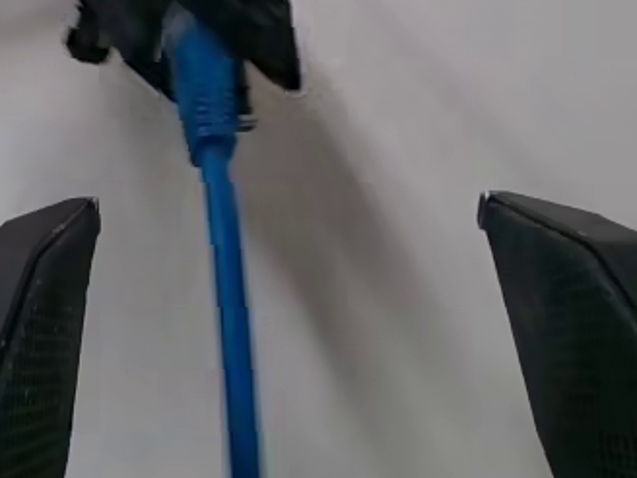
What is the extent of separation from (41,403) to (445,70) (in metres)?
0.204

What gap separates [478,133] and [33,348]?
0.188 m

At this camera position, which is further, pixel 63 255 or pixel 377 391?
pixel 377 391

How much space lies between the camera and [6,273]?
73mm

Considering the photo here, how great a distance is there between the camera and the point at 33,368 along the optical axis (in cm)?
7.0

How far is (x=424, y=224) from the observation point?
22.3 centimetres

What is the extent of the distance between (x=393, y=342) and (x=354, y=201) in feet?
0.148

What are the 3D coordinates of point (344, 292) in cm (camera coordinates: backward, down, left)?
(-21.3, 1.4, -0.6)

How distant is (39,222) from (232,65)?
62mm

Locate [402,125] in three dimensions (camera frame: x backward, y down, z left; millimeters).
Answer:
(-242, -36, -26)

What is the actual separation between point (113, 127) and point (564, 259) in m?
0.196

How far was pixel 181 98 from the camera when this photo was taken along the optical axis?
5.30 inches

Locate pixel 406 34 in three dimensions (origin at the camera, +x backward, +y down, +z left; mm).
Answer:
(-262, -70, -30)

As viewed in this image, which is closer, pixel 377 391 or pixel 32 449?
pixel 32 449

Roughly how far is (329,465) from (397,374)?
30 millimetres

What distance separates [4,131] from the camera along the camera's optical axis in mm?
255

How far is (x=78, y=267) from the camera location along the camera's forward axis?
0.087 meters

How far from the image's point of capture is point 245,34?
136 mm

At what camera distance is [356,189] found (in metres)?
0.230

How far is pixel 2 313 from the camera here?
67 millimetres
